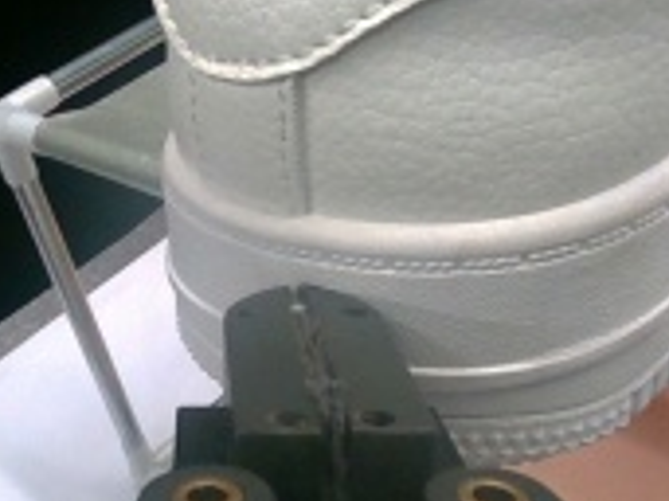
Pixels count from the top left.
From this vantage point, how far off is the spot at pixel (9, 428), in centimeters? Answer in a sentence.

From the lens, the spot at pixel (9, 428) is about 42.6 centimeters away.

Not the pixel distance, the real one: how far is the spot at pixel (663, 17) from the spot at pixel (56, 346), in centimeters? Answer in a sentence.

A string stretched from the spot at pixel (663, 17) to the spot at pixel (56, 346) would measure 43.4 centimeters.

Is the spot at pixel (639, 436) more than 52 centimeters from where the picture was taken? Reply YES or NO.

NO

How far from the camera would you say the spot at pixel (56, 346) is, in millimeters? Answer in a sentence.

The estimated depth of the spot at pixel (56, 346) from the camera is 475 millimeters.

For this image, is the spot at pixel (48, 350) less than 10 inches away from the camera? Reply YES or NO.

NO

